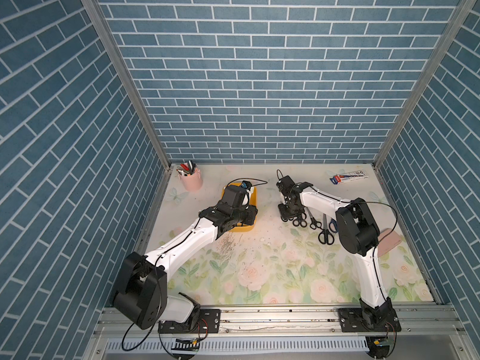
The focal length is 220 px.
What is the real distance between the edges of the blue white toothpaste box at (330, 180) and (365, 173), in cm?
19.5
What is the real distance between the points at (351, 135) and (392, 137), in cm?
21.0
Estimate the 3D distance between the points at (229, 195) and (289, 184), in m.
0.28
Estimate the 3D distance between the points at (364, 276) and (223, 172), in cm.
83.2
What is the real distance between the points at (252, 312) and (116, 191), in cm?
67.8
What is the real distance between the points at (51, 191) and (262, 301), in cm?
71.9
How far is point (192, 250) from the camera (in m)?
0.52
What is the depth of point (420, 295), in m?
0.81
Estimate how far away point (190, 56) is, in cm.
84.2
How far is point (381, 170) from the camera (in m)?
1.27
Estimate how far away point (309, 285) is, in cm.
83.2
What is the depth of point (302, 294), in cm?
81.2
